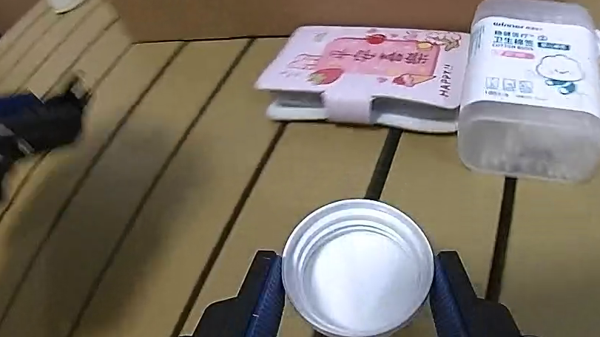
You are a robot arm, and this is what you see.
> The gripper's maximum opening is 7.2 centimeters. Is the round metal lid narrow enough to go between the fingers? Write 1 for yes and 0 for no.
1
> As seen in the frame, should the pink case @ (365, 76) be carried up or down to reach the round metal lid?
down
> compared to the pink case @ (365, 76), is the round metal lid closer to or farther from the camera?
closer
